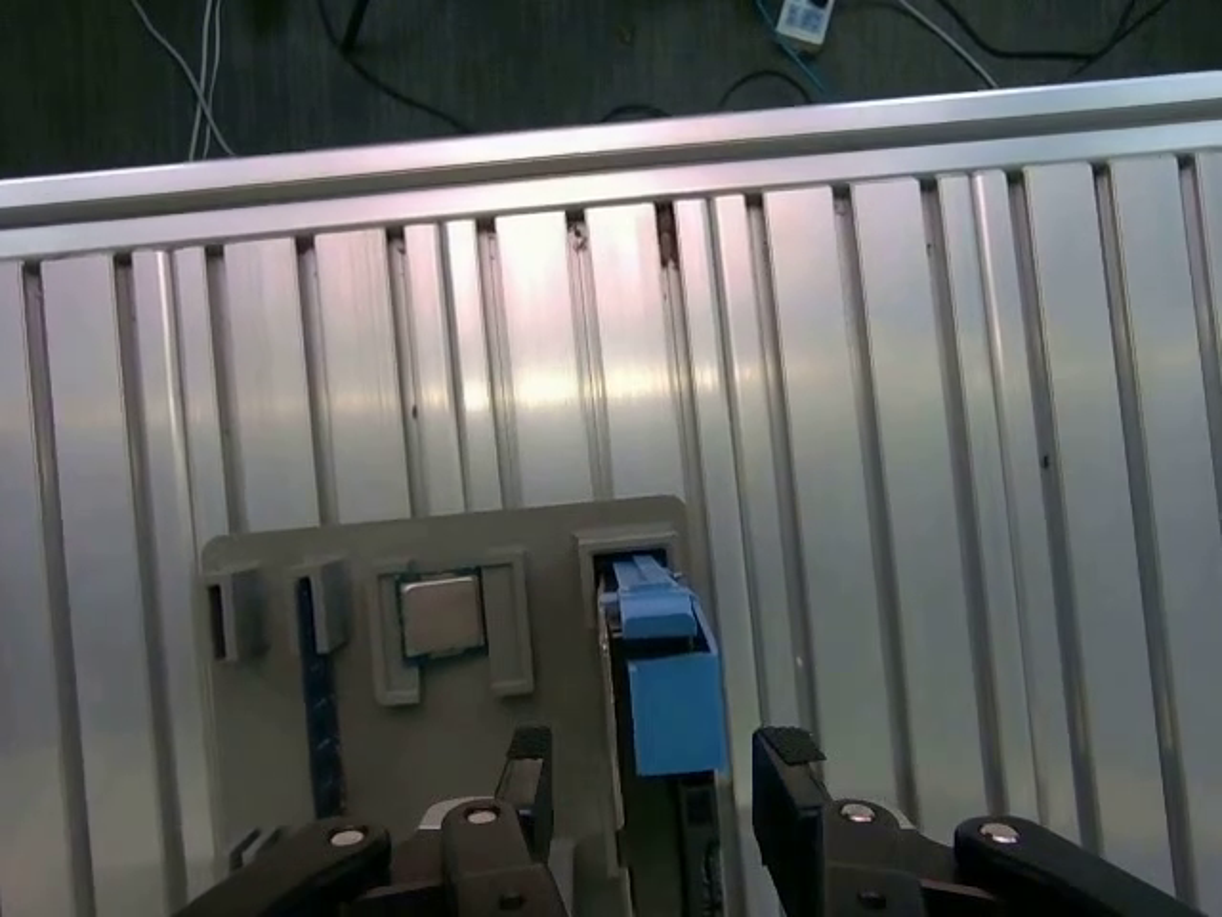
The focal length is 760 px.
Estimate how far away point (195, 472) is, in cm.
32.9
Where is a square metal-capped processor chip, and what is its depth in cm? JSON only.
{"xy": [440, 610], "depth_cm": 31.1}
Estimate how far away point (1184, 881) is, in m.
0.333
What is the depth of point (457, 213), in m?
0.335
